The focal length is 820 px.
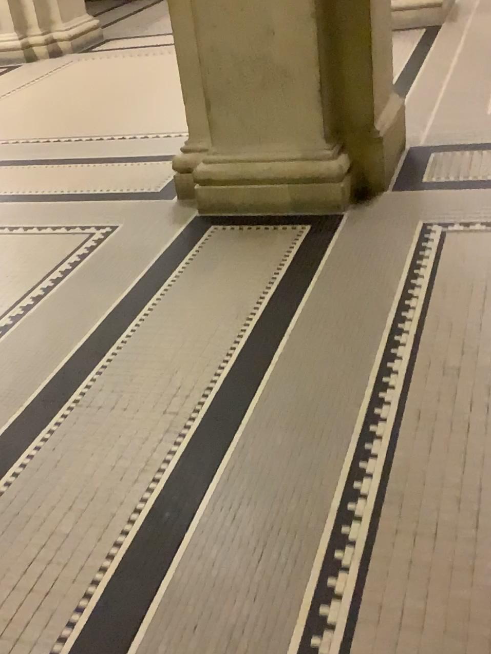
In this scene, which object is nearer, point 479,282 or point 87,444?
point 87,444

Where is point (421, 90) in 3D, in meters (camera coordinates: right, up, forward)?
(1.08, 1.45, 5.05)

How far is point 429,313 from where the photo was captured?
2711 millimetres

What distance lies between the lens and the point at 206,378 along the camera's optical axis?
2.53 metres

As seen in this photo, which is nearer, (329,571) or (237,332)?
(329,571)

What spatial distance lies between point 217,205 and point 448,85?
2102 mm

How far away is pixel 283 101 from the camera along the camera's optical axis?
139 inches

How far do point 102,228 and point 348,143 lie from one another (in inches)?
47.0

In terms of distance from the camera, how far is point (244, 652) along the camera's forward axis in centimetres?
161

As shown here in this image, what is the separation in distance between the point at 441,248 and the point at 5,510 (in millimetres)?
1898

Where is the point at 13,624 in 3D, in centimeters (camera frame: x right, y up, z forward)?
(-50, -65, 174)

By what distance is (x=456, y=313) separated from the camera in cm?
269

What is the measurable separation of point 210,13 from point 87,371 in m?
1.73

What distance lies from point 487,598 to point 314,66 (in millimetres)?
2393

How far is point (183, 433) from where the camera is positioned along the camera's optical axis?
7.52ft

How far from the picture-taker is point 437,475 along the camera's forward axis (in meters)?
2.01

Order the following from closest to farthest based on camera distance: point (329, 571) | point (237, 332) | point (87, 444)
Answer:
point (329, 571), point (87, 444), point (237, 332)

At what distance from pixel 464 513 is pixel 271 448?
0.54 meters

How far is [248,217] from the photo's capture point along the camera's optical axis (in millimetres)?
3683

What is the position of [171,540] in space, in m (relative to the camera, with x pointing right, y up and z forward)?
(-0.18, -0.51, 1.92)

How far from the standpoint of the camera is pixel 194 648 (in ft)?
5.37

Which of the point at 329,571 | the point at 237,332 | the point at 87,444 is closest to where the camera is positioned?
the point at 329,571

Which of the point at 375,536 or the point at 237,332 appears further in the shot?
the point at 237,332
